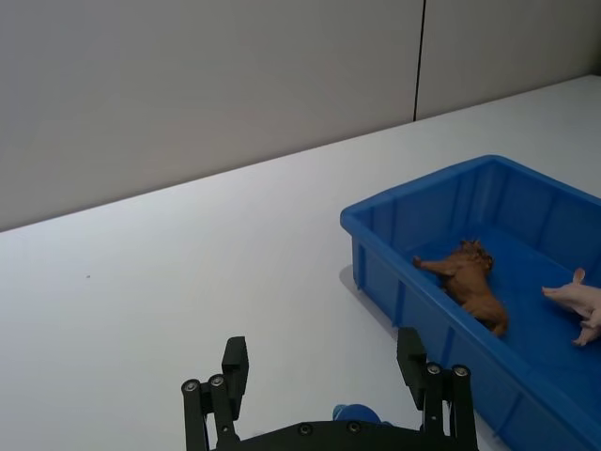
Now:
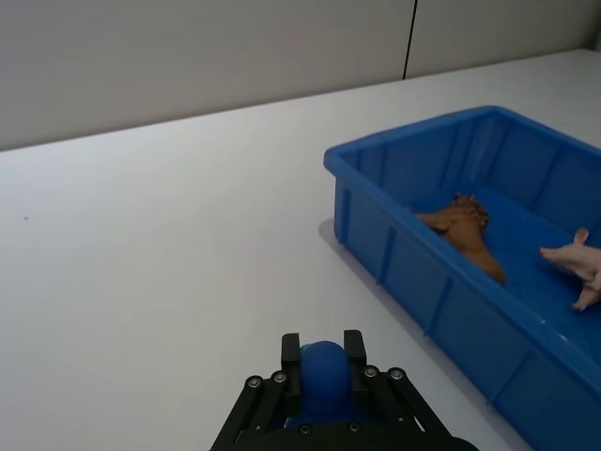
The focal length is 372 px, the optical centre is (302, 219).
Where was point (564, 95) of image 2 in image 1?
[570, 127]
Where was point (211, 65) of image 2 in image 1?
[237, 125]
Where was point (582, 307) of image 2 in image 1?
[583, 343]
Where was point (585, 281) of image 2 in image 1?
[583, 319]
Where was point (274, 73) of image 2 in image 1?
[293, 127]
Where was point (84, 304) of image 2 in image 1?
[141, 354]
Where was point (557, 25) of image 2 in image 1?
[559, 58]
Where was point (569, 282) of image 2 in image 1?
[571, 318]
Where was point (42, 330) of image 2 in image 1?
[109, 377]
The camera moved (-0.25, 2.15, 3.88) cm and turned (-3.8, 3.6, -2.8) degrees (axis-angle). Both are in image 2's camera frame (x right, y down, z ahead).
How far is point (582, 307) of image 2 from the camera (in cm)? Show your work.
Same point in image 1: (583, 343)
Lens distortion: small
Without the rotation = (583, 343) rotated by (3.8, -3.6, 2.8) degrees = (538, 324)
Shift in x = 538 − 582 = -44 px
Pixels from centre = 538 − 302 = 236 px
Depth = (focal length × move right − pixels from centre × move ahead) ÷ shift = (372 × (-0.25) − 236 × 3.88) ÷ (-44) = (-93 − 915.68) ÷ (-44) = -1008.68 ÷ (-44) = 22.9 cm
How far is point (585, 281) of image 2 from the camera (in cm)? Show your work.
Same point in image 1: (583, 319)
Lens distortion: small
Without the rotation = (583, 319) rotated by (3.8, -3.6, 2.8) degrees = (540, 301)
Shift in x = 540 − 585 = -45 px
Pixels from centre = 540 − 302 = 238 px
Depth = (focal length × move right − pixels from centre × move ahead) ÷ shift = (372 × (-0.25) − 238 × 3.88) ÷ (-45) = (-93 − 923.44) ÷ (-45) = -1016.44 ÷ (-45) = 22.6 cm
